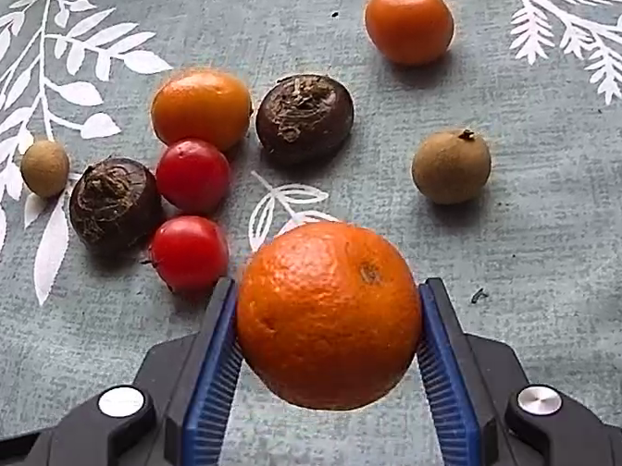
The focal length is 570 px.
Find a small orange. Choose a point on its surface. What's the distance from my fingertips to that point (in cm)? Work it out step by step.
Where the fingertips would meet: pixel (330, 310), depth ≈ 12.9 cm
Small orange: pixel (329, 296), depth ≈ 10.0 cm
Forward = object depth - fingertip depth = 10.0 - 12.9 = -2.9 cm
Right of the fingertips ≈ 0.0 cm
Down from the fingertips ≈ -1.1 cm
Total distance = √(forward² + right² + down²) = √((-2.9)² + 0.0² + (-1.1)²) = 3.1 cm
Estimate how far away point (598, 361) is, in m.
0.15
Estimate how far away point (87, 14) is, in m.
0.37
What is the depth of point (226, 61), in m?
0.30
